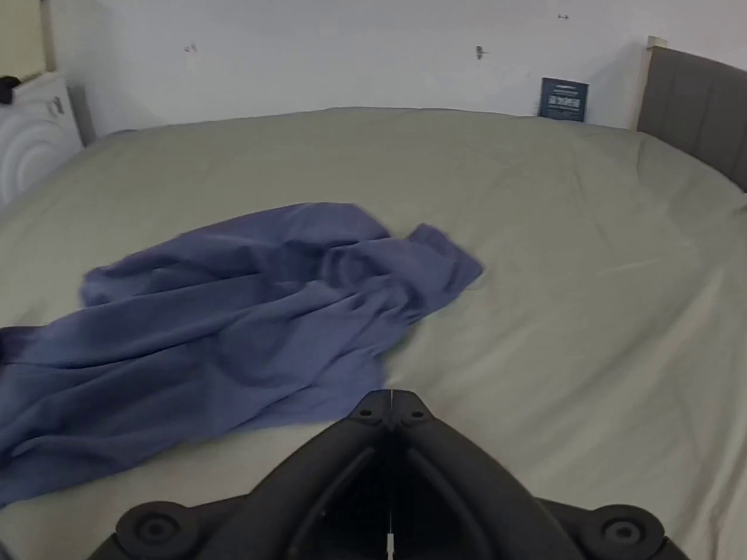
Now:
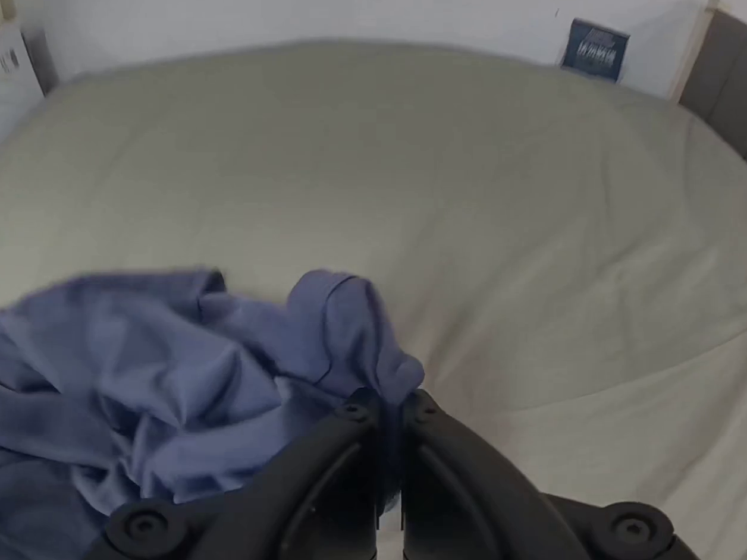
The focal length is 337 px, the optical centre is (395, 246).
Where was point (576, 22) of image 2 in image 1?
[545, 80]
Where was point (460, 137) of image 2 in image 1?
[469, 160]
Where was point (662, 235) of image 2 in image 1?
[623, 202]
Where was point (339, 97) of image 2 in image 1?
[374, 141]
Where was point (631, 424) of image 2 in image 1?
[627, 296]
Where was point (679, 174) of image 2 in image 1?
[634, 170]
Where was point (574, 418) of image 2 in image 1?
[584, 291]
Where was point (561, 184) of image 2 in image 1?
[545, 180]
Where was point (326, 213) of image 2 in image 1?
[389, 200]
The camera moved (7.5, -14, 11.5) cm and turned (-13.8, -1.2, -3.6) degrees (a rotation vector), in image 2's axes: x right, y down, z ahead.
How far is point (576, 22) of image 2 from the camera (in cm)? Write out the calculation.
Match in image 1: (545, 80)
Lens distortion: too large to triangulate
Depth by eye ≈ 65.7 cm
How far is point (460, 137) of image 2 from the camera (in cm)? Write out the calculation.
Match in image 1: (469, 160)
Lens distortion: small
Without the rotation = (469, 160) rotated by (13.8, 1.2, 3.6) degrees = (493, 71)
Parallax in y = 71 - 137 = -66 px
Pixels from centre = 71 - 246 = -175 px
Depth = (focal length × move down - pixels from centre × move ahead) / parallax = (337 × (-14) - (-175) × 11.5) / (-66) = (-4718 - (-2012.5)) / (-66) = -2705.5 / (-66) = 41.0 cm
